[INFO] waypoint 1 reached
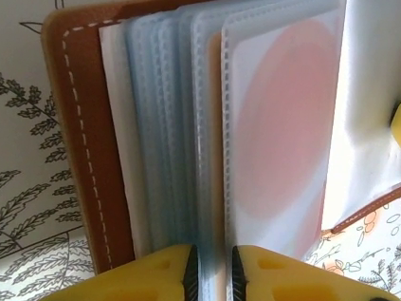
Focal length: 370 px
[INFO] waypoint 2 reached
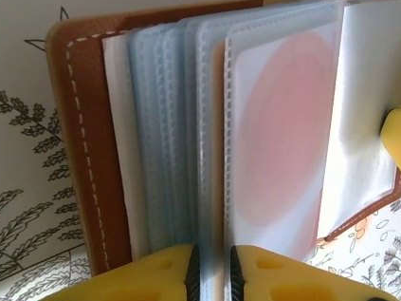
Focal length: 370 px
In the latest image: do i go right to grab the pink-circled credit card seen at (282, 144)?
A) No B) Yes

B

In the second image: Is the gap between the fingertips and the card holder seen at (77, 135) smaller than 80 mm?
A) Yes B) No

A

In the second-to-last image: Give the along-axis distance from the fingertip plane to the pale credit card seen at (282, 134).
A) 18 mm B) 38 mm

A

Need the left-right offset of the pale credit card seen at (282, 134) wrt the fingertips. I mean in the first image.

right by 17 mm

